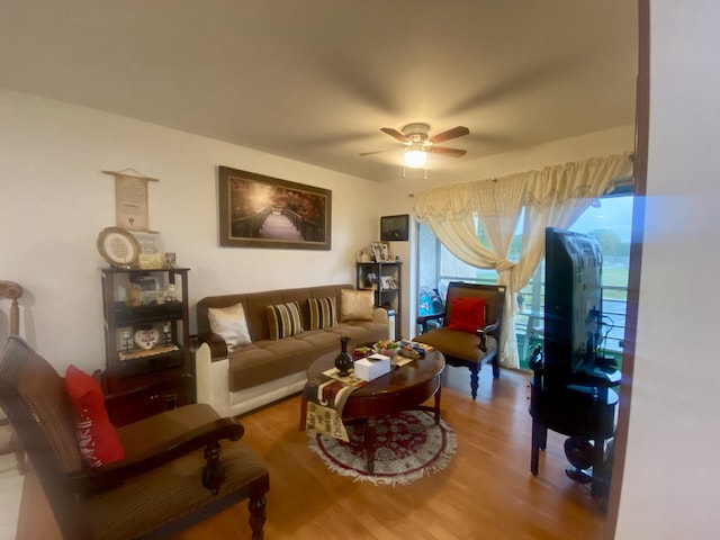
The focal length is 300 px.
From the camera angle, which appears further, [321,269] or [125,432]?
[321,269]

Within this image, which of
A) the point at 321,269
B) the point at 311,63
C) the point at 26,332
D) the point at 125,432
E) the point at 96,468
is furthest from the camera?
the point at 321,269

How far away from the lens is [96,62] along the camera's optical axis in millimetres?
1775

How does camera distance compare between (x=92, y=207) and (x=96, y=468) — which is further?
(x=92, y=207)

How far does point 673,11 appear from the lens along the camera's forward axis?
435 mm

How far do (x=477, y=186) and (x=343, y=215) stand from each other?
177cm

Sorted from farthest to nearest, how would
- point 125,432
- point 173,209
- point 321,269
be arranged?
point 321,269
point 173,209
point 125,432

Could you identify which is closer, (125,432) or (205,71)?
(125,432)

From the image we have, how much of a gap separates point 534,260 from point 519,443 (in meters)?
1.84

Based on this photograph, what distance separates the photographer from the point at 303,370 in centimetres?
283

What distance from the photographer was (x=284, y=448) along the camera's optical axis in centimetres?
210

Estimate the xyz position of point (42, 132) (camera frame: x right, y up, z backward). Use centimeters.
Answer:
(-226, 98, -216)

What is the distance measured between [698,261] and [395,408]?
171 cm

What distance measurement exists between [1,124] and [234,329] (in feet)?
6.86

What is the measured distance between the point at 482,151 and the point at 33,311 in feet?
13.7

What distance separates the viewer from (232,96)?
7.13 feet

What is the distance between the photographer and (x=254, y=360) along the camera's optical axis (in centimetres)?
248

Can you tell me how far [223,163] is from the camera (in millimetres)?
3068

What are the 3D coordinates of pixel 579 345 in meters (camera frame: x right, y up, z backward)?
(1.09, -0.38, -1.51)

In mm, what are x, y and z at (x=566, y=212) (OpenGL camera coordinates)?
(2039, 572, -3004)

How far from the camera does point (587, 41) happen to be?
62.6 inches

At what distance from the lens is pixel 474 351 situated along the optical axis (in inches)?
110

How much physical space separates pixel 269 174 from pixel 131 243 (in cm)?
156
